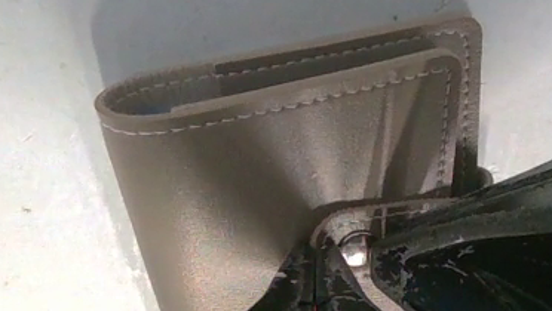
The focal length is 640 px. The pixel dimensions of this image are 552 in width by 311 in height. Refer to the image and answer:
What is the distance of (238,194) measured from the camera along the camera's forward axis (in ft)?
0.436

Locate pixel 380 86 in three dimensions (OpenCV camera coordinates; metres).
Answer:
(0.022, -0.014, 0.130)

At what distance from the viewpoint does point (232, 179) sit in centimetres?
13.1

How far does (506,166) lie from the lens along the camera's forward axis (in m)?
0.153

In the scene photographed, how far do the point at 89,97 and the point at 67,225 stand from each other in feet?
0.105

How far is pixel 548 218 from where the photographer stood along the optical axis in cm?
9.8

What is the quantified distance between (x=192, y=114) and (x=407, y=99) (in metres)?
0.045

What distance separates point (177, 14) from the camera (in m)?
0.119

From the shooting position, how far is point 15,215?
0.449ft

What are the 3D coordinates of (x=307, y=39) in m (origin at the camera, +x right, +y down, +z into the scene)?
(0.006, -0.023, 0.126)

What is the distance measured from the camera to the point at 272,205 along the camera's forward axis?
0.137m

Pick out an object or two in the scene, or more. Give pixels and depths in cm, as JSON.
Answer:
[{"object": "card holder", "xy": [270, 159], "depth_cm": 13.1}]

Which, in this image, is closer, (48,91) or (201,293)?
(48,91)

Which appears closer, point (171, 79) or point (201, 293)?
point (171, 79)

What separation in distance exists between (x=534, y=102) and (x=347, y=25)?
0.168 ft

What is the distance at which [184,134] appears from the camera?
0.405ft

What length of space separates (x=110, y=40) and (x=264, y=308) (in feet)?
0.184
